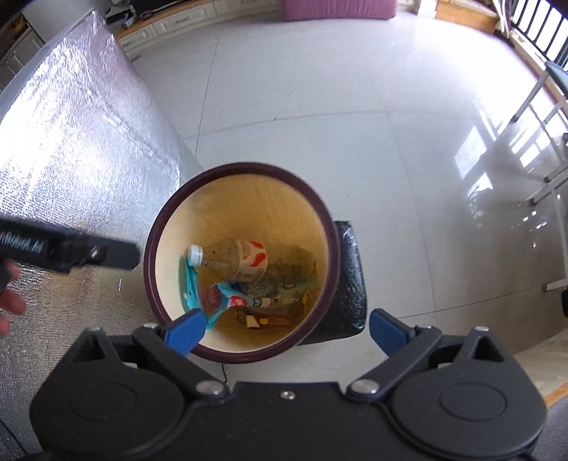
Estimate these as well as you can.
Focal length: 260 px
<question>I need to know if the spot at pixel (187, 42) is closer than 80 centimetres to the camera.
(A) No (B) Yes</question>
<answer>A</answer>
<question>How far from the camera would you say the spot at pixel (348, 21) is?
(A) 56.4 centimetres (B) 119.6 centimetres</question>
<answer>B</answer>
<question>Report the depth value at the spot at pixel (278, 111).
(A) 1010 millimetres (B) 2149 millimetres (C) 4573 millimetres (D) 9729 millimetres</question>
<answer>A</answer>
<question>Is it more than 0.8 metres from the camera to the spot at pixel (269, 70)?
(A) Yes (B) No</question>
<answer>A</answer>
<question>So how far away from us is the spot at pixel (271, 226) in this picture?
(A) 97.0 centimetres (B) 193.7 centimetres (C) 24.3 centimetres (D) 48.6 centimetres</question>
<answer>D</answer>
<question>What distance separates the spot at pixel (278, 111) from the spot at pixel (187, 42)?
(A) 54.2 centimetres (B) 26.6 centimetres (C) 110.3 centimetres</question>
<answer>C</answer>
